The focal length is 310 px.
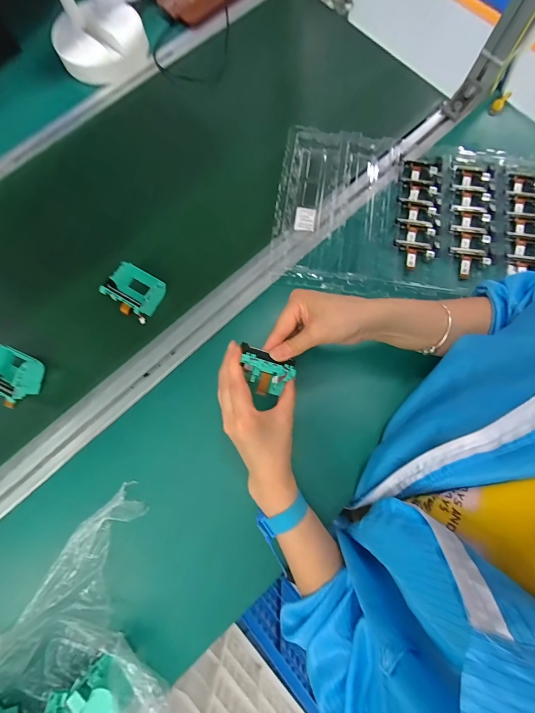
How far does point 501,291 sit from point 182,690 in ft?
2.268

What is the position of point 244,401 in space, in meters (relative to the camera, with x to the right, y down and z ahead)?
(-0.024, 0.046, 0.325)

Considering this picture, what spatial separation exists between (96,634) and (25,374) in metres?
0.342

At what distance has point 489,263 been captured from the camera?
0.479 metres

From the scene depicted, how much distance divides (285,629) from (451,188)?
2.155ft

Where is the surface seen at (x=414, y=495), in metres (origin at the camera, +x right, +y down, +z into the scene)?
(0.134, 0.126, 0.285)

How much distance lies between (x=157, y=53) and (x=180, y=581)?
3.026 ft

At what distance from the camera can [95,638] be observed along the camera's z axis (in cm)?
38.9

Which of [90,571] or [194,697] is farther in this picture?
[194,697]

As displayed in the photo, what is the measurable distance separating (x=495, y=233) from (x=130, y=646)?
0.753 m

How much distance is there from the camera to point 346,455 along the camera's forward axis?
437 millimetres

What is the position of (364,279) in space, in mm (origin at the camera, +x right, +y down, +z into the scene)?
(145, -114, 467)

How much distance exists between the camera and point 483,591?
174 mm

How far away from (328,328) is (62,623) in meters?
0.478

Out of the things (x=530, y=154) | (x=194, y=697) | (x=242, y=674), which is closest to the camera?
(x=194, y=697)

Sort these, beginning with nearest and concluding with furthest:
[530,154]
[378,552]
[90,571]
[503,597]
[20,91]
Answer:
1. [503,597]
2. [378,552]
3. [90,571]
4. [530,154]
5. [20,91]

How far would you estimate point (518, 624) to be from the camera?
15.8 centimetres

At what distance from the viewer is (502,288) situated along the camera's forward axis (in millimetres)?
383

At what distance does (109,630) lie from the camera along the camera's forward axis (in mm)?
388

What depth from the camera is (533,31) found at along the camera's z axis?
0.482 meters

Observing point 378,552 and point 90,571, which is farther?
point 90,571

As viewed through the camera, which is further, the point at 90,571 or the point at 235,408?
the point at 90,571

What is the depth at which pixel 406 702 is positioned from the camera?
20.4 centimetres
